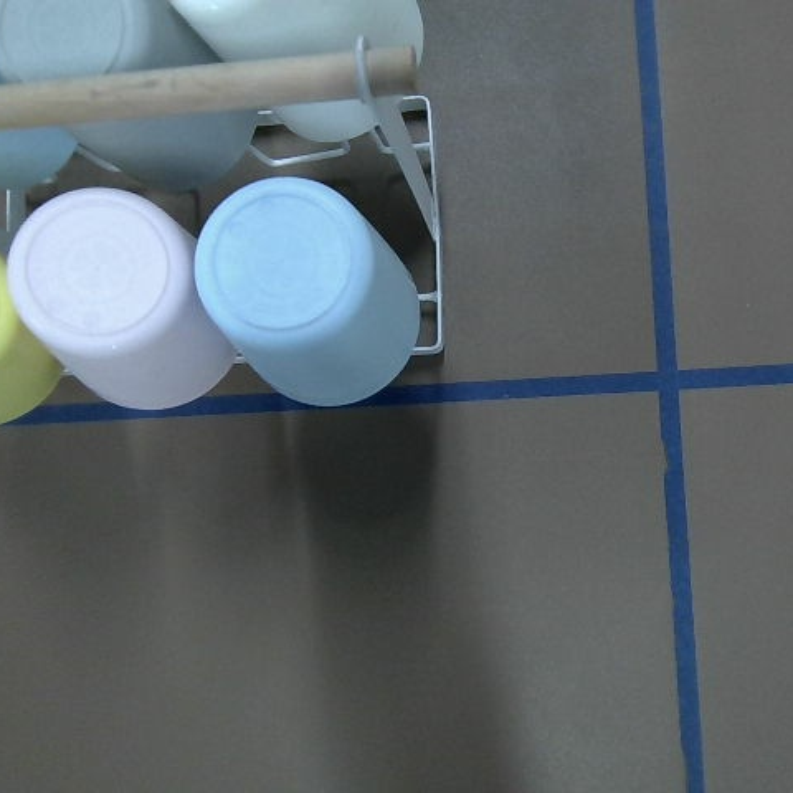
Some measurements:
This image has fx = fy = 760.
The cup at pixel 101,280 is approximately six centimetres in width.
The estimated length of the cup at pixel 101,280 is nine centimetres.
